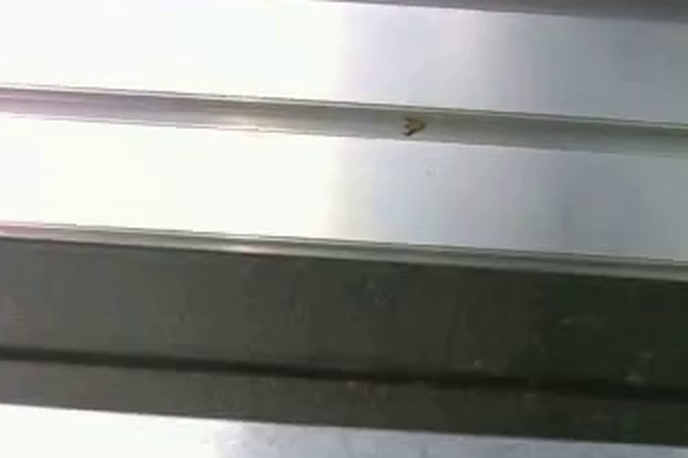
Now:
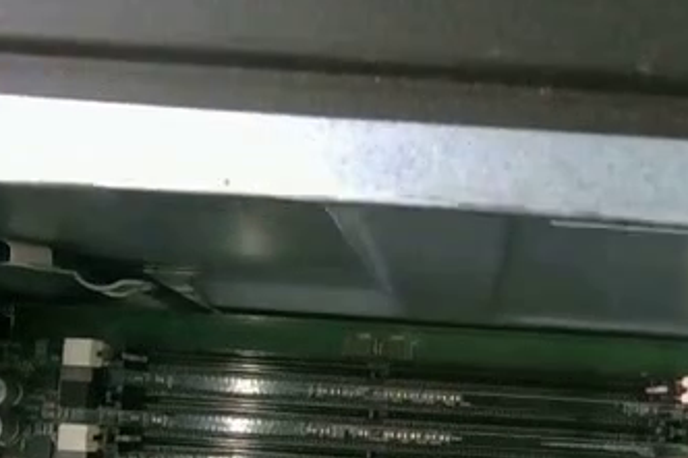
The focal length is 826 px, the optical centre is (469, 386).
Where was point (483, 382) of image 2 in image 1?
out of view
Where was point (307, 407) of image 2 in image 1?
out of view
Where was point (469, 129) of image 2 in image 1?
[450, 439]
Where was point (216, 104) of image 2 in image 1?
[181, 413]
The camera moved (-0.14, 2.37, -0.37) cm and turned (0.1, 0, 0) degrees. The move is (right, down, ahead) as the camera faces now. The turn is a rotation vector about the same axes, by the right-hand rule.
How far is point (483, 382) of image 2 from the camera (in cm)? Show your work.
In image 1: out of view, so can't triangulate
Estimated depth ≈ 20.9 cm
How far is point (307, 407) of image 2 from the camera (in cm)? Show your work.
In image 1: out of view, so can't triangulate
Estimated depth ≈ 20.9 cm
